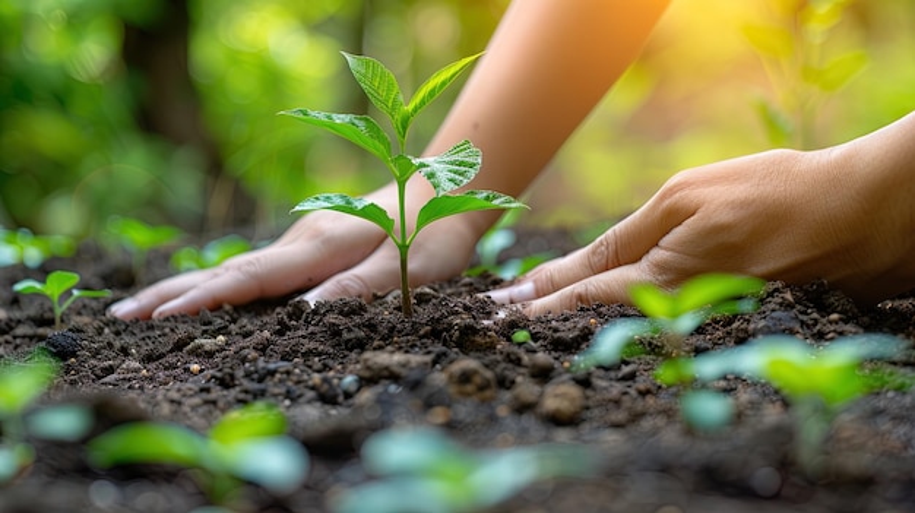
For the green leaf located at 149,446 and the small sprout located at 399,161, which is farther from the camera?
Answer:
the small sprout
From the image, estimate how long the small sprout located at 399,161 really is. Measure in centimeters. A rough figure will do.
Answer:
around 12 cm
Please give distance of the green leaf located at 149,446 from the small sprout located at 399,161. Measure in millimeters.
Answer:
around 199 mm
